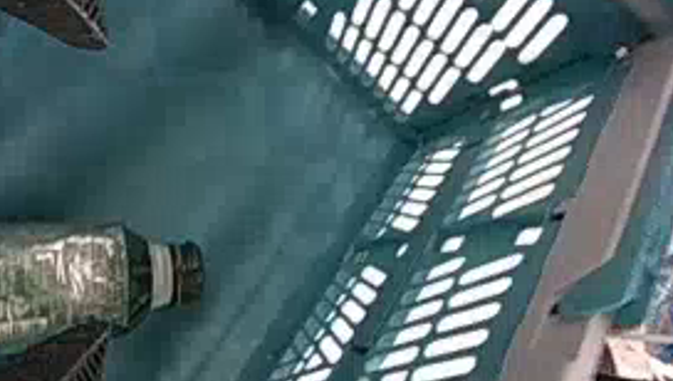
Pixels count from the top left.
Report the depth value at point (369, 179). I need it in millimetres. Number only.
441
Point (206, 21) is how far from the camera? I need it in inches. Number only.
15.5
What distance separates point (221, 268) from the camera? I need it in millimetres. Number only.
369
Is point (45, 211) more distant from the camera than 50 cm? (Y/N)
N
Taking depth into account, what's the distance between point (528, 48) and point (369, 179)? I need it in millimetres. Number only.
163
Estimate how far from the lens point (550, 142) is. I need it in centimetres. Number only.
29.5
